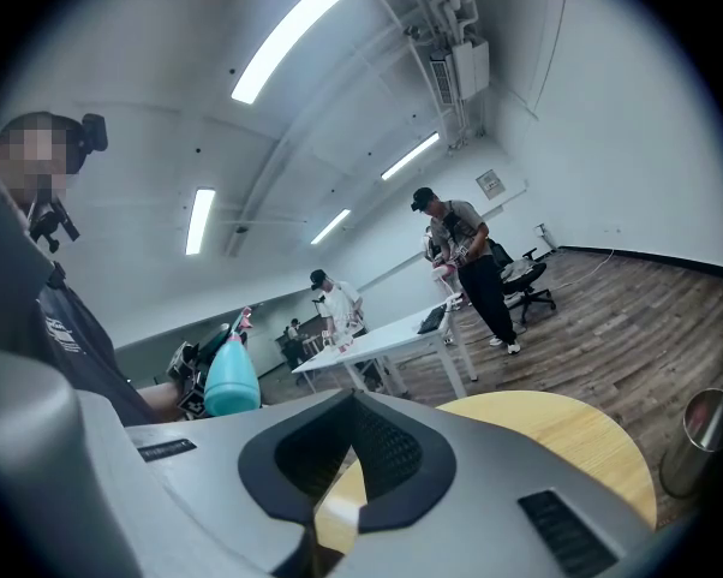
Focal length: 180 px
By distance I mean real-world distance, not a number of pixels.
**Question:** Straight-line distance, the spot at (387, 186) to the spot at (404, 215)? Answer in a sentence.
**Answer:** The direct distance between the spot at (387, 186) and the spot at (404, 215) works out to 0.92 m.

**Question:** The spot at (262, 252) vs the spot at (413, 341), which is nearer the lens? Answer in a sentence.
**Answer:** The spot at (262, 252) and the spot at (413, 341) differ in depth, and the closer of them is the spot at (413, 341).

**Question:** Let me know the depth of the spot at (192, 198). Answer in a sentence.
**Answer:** Judging by eye, the spot at (192, 198) is 2.25 m from the camera.

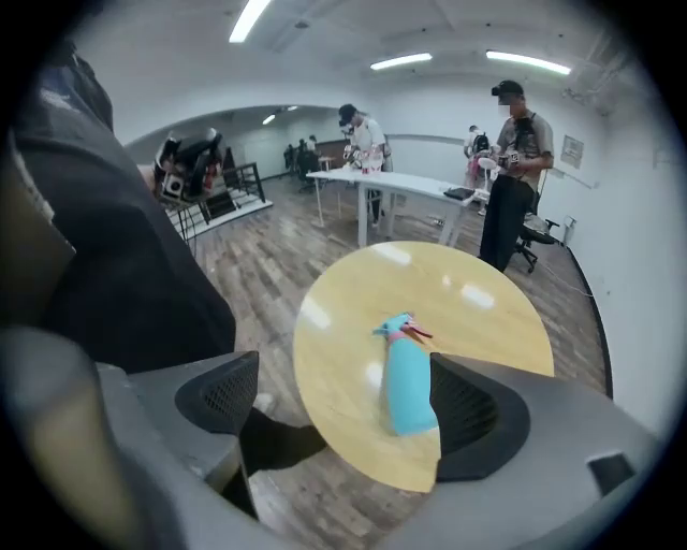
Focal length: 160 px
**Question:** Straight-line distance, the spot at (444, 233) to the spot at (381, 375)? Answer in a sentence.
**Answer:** The direct distance between the spot at (444, 233) and the spot at (381, 375) works out to 1.15 m.

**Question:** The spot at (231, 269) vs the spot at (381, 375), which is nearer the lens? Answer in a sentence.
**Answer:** The spot at (231, 269) and the spot at (381, 375) differ in depth, and the closer of them is the spot at (381, 375).

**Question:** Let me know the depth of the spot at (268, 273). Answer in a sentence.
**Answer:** Judging by eye, the spot at (268, 273) is 1.80 m from the camera.

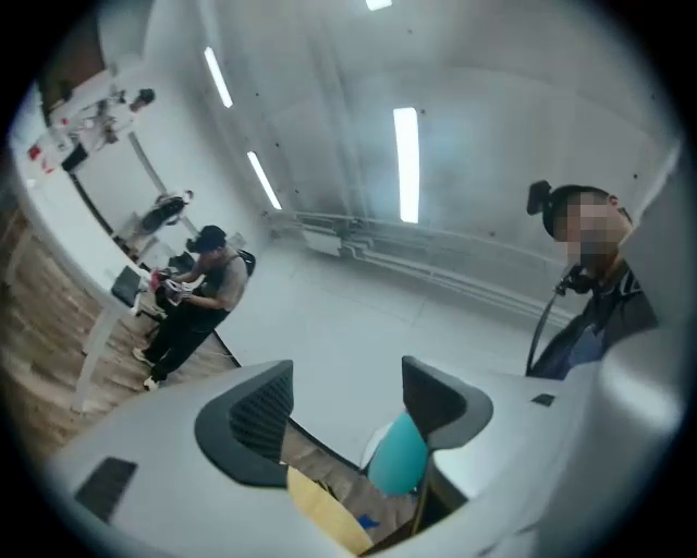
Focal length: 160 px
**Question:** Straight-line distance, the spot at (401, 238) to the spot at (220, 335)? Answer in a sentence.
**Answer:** The direct distance between the spot at (401, 238) and the spot at (220, 335) works out to 4.78 m.

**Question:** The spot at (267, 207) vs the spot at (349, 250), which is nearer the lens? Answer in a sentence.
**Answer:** The spot at (267, 207) and the spot at (349, 250) differ in depth, and the closer of them is the spot at (349, 250).

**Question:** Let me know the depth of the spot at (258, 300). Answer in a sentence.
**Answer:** Judging by eye, the spot at (258, 300) is 3.75 m from the camera.

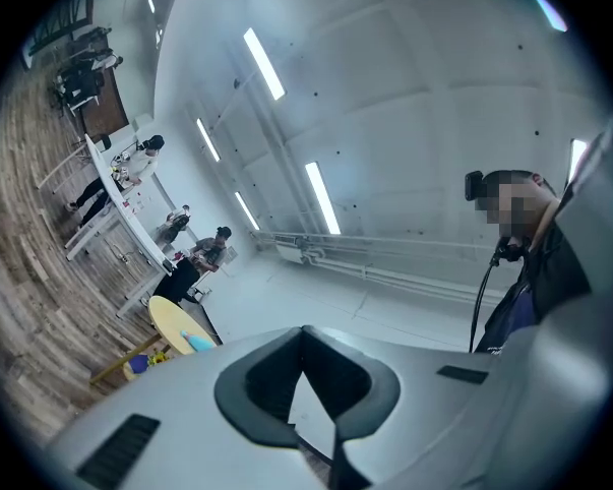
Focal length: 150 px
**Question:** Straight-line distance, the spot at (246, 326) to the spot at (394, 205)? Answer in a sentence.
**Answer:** The direct distance between the spot at (246, 326) and the spot at (394, 205) works out to 4.54 m.

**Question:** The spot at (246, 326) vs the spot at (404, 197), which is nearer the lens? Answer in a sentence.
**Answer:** The spot at (246, 326) and the spot at (404, 197) differ in depth, and the closer of them is the spot at (404, 197).

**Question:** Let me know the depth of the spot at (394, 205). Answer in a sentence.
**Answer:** Judging by eye, the spot at (394, 205) is 2.79 m from the camera.

